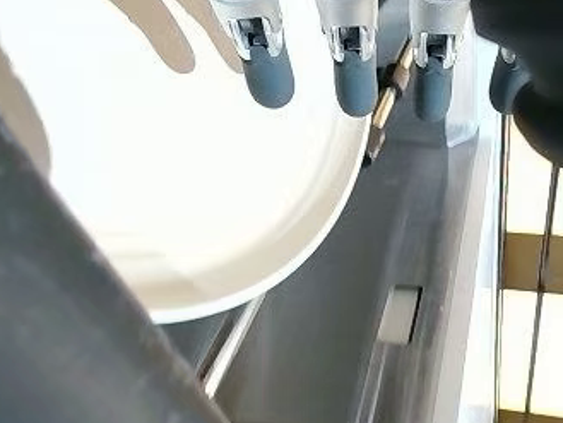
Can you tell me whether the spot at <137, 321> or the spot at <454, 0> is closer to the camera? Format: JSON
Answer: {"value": "spot at <137, 321>"}
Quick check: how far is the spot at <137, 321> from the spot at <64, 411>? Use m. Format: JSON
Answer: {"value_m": 0.015}
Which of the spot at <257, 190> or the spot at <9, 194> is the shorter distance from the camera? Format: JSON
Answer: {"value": "spot at <9, 194>"}
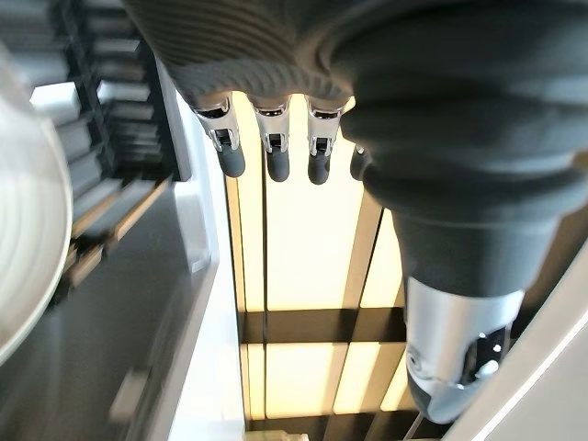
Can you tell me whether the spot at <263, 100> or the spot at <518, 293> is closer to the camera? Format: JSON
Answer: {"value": "spot at <518, 293>"}
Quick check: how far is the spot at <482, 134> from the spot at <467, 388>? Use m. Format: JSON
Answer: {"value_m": 0.065}
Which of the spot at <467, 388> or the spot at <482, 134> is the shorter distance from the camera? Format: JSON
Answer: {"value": "spot at <482, 134>"}
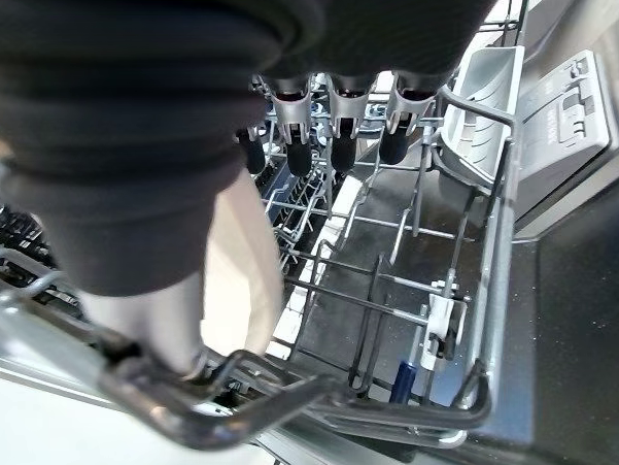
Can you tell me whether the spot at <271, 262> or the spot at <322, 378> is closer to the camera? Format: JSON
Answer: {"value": "spot at <322, 378>"}
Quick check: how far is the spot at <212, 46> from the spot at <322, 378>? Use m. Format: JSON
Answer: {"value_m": 0.103}
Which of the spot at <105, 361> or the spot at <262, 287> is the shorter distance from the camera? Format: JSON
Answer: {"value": "spot at <105, 361>"}
